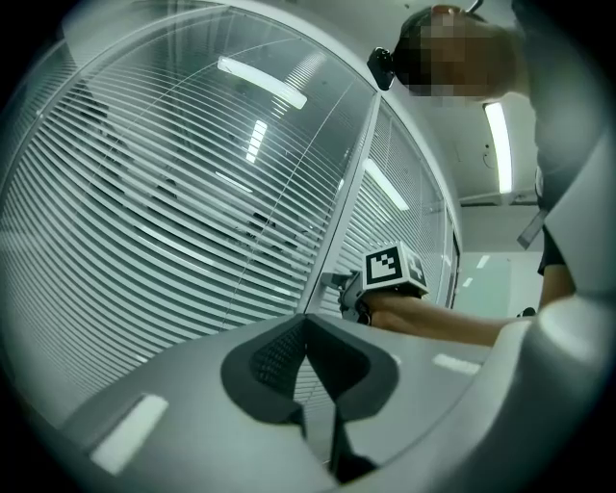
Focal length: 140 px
Question: Compute the depth of the spot at [273, 252] in camera coordinates. Use cm. Digits only.
Answer: 31.2

Question: Which lies at a shorter distance from the camera: the spot at [198, 272] or the spot at [265, 241]?
Answer: spot at [198, 272]

Question: The spot at [349, 265] closer than 78 centimeters to the lens? Answer yes or no.
Answer: Yes.

